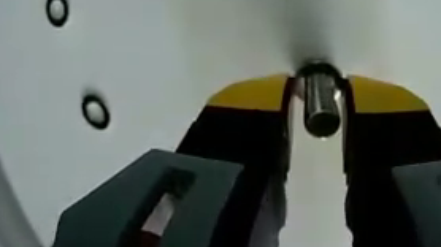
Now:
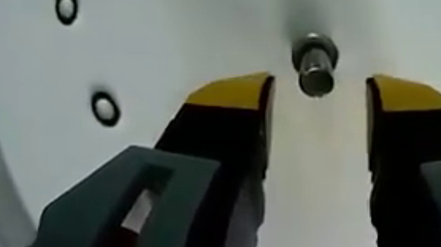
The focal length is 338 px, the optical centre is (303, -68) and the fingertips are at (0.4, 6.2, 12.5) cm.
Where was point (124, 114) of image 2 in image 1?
[113, 117]
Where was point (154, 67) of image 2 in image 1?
[144, 74]
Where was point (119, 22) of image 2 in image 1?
[109, 27]
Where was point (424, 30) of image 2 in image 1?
[425, 40]
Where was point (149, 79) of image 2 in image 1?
[144, 85]
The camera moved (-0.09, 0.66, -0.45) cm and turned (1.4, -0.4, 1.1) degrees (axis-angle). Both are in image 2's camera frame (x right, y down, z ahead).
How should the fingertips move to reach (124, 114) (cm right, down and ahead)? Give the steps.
Match in image 1: (113, 117)
Lens distortion: too large to triangulate
Estimated depth ≈ 12.8 cm
Right of the camera ≈ -8.6 cm
Down from the camera ≈ 8.8 cm
From the fingertips = (right, down, depth) − fingertips = (-8.6, 8.8, 12.8) − (0.4, 6.2, 12.5) = (-9.0, 2.6, 0.3) cm
Between the fingers? no
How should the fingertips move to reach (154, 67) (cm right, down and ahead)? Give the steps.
Match in image 1: (144, 74)
Lens distortion: too large to triangulate
Estimated depth ≈ 13.5 cm
Right of the camera ≈ -6.8 cm
Down from the camera ≈ 6.2 cm
From the fingertips = (right, down, depth) − fingertips = (-6.8, 6.2, 13.5) − (0.4, 6.2, 12.5) = (-7.2, 0.0, 1.0) cm
Between the fingers? no
